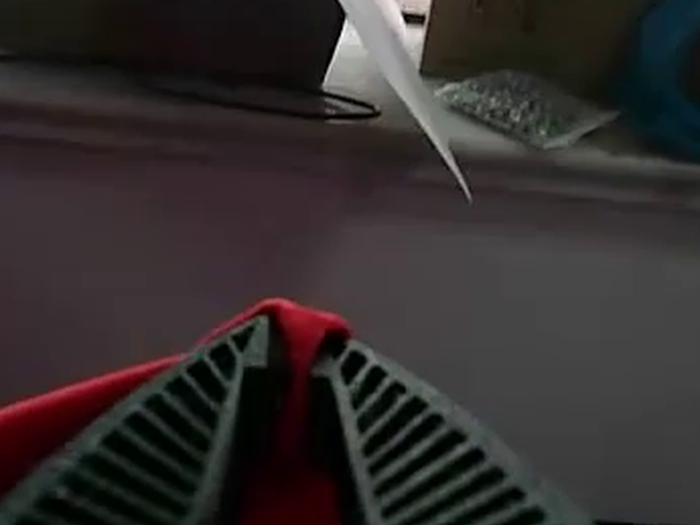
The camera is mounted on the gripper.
does the camera sit more than 0.24 m from the spot at (388, 183)
Reply YES or NO. -> YES
Say whether the spot at (433, 71) is located less than 0.3 m from the camera that shot this. Reply YES or NO. -> NO
I want to know how far the spot at (13, 268) is from the camera. -> It's roughly 0.478 m from the lens.
How far into the scene is the spot at (335, 142), counting from the camera? -> It's roughly 0.440 m from the lens.
